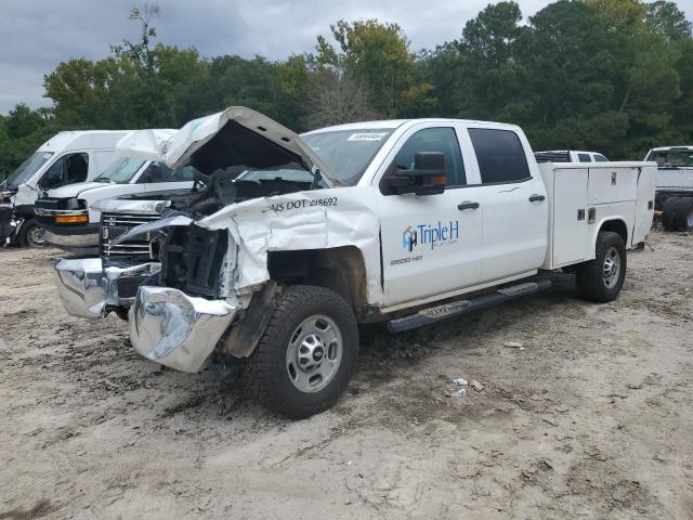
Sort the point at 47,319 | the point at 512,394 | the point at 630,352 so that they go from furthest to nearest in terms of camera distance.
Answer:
the point at 47,319, the point at 630,352, the point at 512,394

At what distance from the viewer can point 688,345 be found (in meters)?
5.74

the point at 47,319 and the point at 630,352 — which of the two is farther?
the point at 47,319

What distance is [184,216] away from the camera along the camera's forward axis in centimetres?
398

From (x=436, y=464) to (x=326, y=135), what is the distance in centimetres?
311

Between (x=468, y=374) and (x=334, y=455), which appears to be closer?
(x=334, y=455)

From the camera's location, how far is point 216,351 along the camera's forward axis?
4000 millimetres

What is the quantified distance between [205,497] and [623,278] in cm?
593

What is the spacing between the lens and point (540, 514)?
10.2 feet

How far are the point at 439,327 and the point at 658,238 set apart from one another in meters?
9.44

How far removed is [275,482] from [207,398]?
1372mm

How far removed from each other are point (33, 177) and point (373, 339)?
10246 millimetres

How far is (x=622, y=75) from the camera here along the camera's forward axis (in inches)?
1297

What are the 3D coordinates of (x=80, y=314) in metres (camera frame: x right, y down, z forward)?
(-2.03, 0.42, 4.71)

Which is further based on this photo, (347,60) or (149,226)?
(347,60)

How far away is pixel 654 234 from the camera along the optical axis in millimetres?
14289

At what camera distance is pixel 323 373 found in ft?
13.9

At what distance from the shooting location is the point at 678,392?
15.2 feet

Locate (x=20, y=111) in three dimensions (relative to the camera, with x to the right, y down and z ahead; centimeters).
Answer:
(-2536, -1157, 4781)

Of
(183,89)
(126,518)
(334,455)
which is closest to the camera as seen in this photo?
(126,518)

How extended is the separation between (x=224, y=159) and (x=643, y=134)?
33620mm

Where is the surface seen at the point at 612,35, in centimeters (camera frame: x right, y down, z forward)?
(1471, -1244, 3406)

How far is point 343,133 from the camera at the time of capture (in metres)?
5.41
